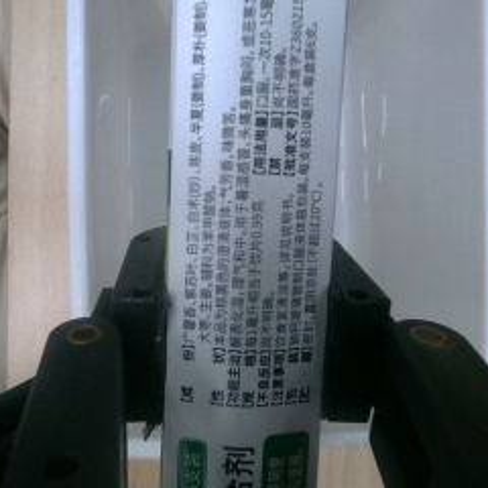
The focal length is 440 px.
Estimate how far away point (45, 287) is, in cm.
30.3
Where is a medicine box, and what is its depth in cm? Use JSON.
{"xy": [253, 204], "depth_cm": 7.4}
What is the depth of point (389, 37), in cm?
27.3
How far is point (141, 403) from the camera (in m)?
0.081
